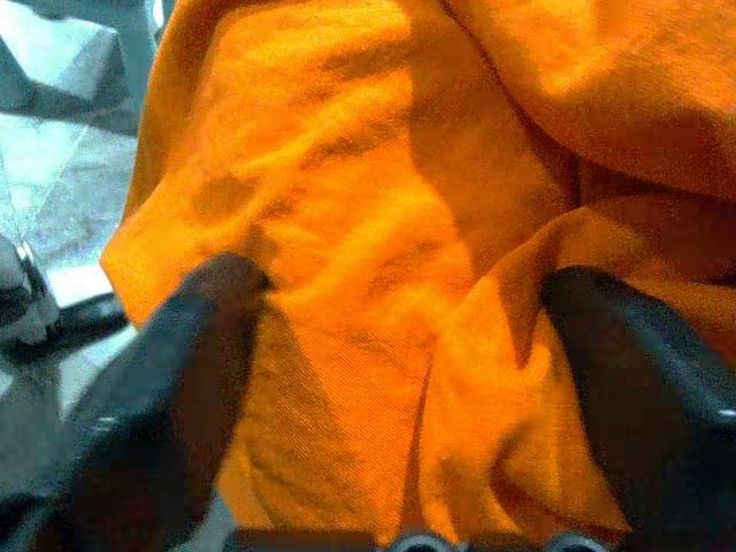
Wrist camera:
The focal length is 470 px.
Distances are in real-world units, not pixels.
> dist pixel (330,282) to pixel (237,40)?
0.067 m
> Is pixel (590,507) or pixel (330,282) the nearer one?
Pixel (590,507)
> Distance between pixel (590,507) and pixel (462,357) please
0.032 m
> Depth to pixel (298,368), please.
0.092 m
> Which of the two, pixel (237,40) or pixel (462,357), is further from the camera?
Pixel (237,40)
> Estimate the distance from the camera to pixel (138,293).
0.137 m
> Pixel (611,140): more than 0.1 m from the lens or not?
No
